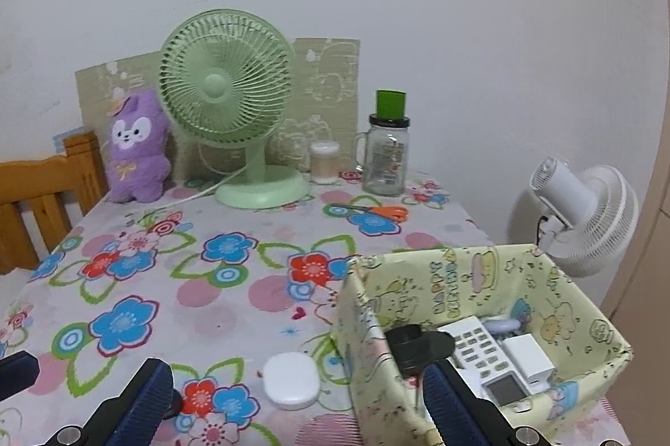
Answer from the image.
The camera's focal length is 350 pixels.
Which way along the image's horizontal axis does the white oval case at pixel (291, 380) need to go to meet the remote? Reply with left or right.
right
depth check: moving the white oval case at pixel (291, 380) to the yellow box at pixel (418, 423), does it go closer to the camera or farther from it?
closer
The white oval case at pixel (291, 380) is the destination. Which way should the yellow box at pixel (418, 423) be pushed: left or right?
left
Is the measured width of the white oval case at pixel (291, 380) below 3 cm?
no
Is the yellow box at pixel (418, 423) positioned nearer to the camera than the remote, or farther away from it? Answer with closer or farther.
closer
